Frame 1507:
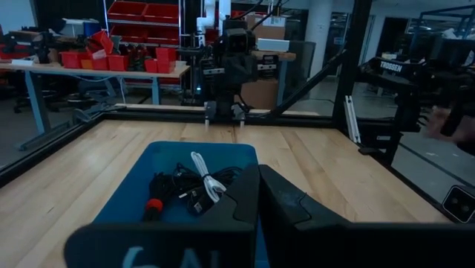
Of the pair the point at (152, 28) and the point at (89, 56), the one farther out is the point at (152, 28).
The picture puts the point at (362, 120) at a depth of 0.83 m.
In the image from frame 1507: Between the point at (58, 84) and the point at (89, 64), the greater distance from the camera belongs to the point at (58, 84).
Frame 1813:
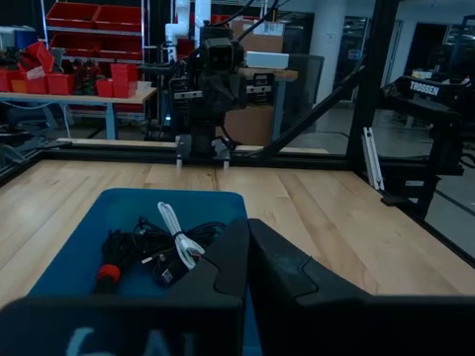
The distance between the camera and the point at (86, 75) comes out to 2.19 m.
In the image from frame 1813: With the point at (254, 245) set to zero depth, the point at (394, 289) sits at 0.30 m.
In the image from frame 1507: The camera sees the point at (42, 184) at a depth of 0.41 m.
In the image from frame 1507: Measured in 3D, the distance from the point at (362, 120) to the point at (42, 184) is 0.88 m.
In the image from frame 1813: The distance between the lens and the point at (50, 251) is 0.39 m.
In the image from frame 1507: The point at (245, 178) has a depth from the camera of 0.09 m.
